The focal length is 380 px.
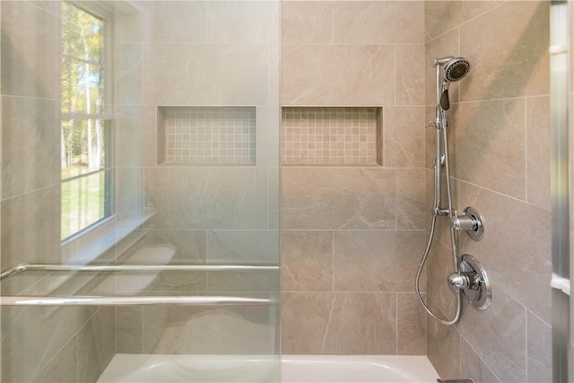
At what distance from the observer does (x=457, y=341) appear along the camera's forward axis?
155cm

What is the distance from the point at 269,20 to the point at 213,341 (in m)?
0.80

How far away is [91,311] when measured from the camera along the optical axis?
0.91m

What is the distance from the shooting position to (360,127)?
192cm

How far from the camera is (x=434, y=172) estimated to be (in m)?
1.68

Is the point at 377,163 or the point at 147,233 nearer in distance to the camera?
the point at 147,233

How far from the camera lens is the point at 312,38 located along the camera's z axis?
1.81 metres

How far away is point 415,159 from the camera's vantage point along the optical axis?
72.1 inches

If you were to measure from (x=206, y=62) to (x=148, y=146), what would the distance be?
0.81ft

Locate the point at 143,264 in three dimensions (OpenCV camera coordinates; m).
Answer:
(-0.35, 0.18, 0.91)

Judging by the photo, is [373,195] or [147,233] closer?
[147,233]

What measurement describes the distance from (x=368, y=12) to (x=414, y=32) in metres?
0.24

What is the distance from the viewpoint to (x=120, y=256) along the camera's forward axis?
909 millimetres

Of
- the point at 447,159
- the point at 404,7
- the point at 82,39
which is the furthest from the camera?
the point at 404,7

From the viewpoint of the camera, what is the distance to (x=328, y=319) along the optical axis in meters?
1.87

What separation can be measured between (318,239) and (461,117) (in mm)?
837

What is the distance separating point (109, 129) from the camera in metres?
0.90

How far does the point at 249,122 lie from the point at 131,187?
1.07 ft

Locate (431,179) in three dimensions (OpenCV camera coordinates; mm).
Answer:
(680, -55, 1774)

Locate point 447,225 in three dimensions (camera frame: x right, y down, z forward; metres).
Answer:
(0.69, 0.15, 1.62)

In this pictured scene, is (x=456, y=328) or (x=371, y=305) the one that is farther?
(x=371, y=305)

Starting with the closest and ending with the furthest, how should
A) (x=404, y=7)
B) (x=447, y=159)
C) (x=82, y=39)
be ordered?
1. (x=82, y=39)
2. (x=447, y=159)
3. (x=404, y=7)

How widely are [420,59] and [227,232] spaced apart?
139 centimetres
